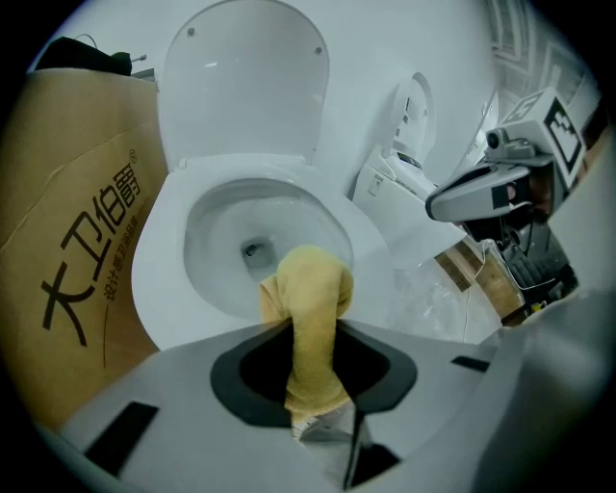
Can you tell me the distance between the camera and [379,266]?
19.3 centimetres

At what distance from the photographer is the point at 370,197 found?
698mm

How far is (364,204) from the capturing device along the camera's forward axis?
0.751 meters

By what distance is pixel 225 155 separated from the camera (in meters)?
0.268

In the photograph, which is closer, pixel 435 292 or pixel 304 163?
pixel 304 163

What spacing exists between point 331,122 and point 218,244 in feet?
2.182

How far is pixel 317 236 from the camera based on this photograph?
1.106ft

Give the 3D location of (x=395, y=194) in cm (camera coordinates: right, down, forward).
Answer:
(39.0, -24.0, 57.7)

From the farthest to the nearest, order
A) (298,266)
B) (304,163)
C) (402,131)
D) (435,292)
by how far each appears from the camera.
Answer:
(435,292) → (402,131) → (304,163) → (298,266)

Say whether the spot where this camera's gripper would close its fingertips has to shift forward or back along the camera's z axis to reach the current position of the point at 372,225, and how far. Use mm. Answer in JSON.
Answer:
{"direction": "forward", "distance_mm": 132}

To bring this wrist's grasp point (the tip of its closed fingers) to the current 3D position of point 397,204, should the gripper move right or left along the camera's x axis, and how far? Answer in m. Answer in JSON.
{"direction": "right", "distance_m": 0.395}

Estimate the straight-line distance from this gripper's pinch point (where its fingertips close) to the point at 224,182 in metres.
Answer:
0.282

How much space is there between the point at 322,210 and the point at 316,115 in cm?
24.9

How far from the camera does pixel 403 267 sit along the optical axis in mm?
719

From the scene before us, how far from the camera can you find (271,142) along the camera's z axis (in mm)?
297

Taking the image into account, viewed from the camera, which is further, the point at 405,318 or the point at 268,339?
the point at 405,318

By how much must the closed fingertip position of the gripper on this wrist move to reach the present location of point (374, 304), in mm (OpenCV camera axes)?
(71, 15, 47)

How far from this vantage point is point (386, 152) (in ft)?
1.874

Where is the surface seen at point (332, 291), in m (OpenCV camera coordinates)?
(0.016, 0.030, 0.095)

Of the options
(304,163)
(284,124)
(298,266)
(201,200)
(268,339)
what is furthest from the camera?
(304,163)

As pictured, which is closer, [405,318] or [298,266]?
[298,266]

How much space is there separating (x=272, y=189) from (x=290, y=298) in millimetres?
303

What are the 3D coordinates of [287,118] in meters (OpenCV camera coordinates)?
(-0.049, -0.299, 0.271)

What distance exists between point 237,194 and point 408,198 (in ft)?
2.118

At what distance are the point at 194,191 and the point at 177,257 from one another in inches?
5.50

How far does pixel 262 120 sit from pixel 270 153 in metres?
0.081

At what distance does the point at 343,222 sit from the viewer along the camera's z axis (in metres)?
0.240
